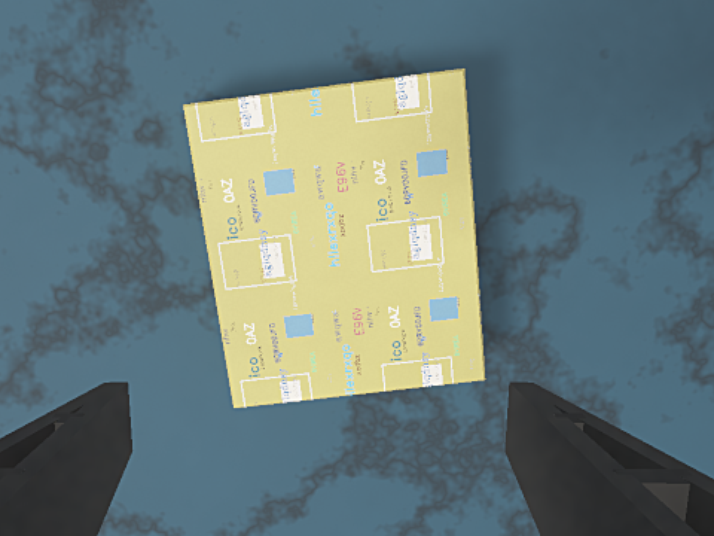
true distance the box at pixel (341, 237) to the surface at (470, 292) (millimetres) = 49
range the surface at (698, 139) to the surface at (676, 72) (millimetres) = 26
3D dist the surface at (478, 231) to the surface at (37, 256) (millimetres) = 168
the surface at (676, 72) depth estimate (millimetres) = 259
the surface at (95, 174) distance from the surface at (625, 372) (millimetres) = 220
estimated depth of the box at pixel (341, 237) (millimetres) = 239
